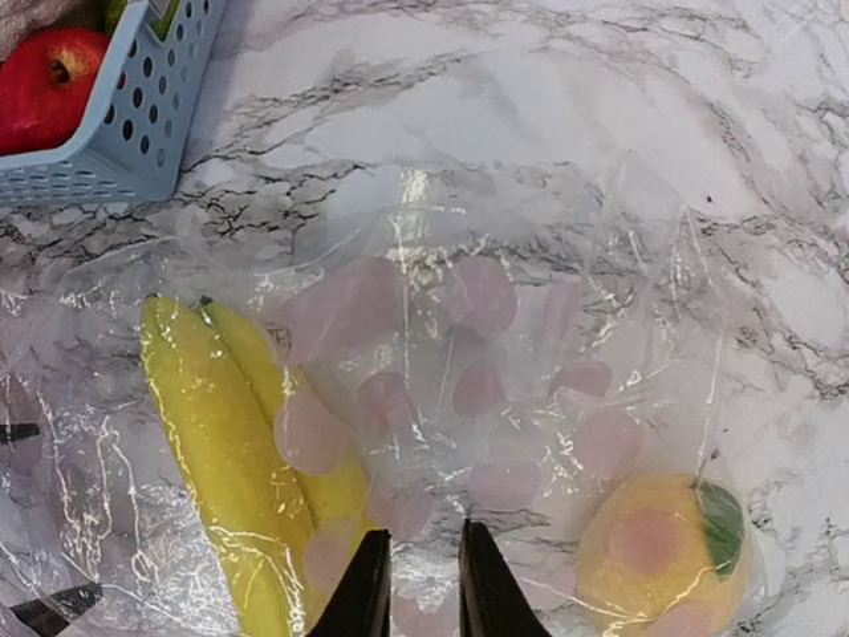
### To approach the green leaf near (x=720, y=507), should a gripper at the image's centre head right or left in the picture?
right

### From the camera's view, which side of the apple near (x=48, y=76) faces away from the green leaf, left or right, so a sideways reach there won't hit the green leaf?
left

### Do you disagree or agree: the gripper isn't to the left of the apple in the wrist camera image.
agree

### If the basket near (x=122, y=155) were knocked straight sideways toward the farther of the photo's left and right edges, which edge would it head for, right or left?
right

